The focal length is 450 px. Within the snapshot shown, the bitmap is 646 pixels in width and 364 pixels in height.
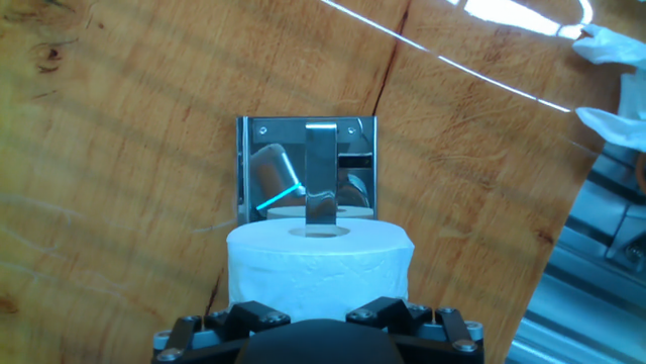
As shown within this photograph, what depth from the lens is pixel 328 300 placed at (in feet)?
0.582

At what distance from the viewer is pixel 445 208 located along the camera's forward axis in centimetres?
34.4

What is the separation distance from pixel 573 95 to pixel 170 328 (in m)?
0.346

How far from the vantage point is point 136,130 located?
0.330 m

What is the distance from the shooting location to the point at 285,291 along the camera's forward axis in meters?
0.178

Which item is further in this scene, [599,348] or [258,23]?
[599,348]

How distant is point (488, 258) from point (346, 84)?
0.169 meters

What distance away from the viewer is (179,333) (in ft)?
0.480

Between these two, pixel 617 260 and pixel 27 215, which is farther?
pixel 617 260

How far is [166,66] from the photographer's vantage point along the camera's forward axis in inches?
12.97

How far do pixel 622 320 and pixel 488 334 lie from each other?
10.8 centimetres

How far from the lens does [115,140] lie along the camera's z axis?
32.9 centimetres

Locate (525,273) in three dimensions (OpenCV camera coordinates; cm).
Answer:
(15.2, 7.3, 34.9)

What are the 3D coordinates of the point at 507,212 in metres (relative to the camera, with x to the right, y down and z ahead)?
(0.137, 0.026, 0.347)

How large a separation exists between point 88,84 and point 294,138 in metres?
0.151

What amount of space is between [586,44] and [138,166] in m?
0.334

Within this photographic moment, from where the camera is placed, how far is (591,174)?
0.350m

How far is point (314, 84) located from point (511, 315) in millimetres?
230

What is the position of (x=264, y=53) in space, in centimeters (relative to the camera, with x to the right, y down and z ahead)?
(-4.5, -9.1, 33.3)

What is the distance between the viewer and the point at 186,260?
0.334 m
